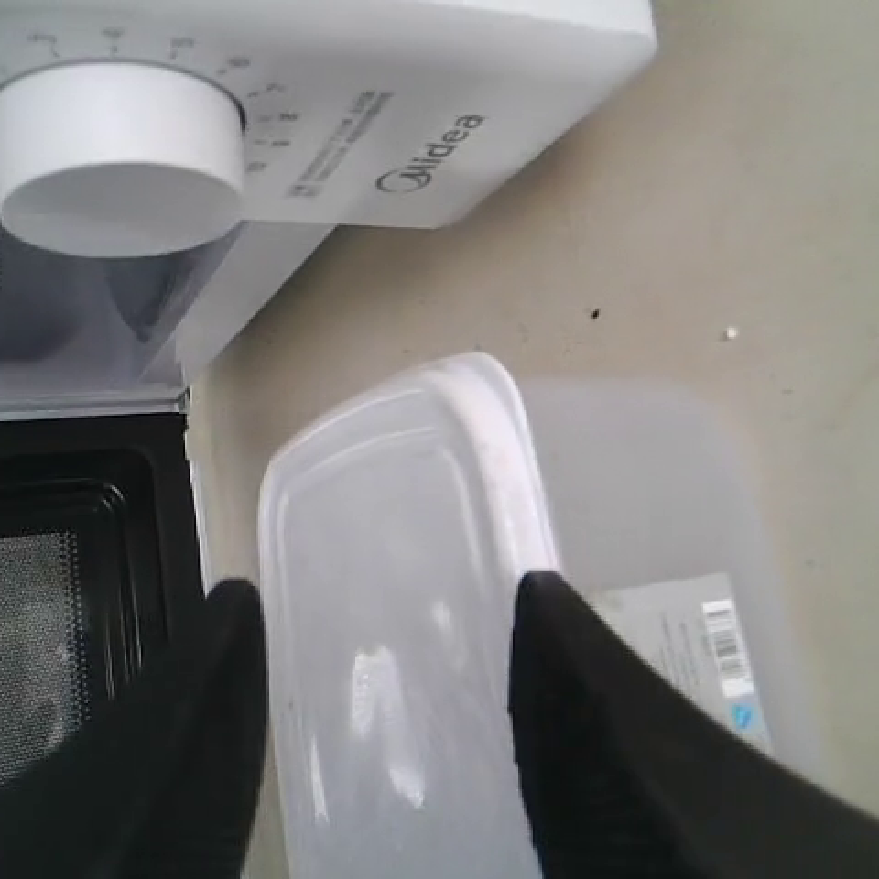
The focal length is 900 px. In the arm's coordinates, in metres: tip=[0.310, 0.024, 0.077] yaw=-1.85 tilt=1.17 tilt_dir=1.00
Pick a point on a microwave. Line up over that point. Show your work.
Microwave: at (57, 196)
Spot straight below the gripper: (857, 575)
Offset right in the image ~ -0.062 m
Offset up in the image ~ 0.062 m
Image right, in the arm's axes = (cos(yaw), sin(yaw)) = (cos(-1.85), sin(-1.85)) = (-0.276, -0.961)
Image up, in the arm's axes = (-sin(yaw), cos(yaw)) = (0.961, -0.276)
Move = offset right * image right + offset up * image up = -0.062 * (-0.276, -0.961) + 0.062 * (0.961, -0.276) = (0.077, 0.042) m
Goal = tip + move = (0.310, 0.024) + (0.077, 0.042) = (0.387, 0.066) m
Length of the move = sqrt(0.077**2 + 0.042**2) = 0.088 m
Lined up before moving (within 0.02 m)? 0.088 >= 0.02, so no
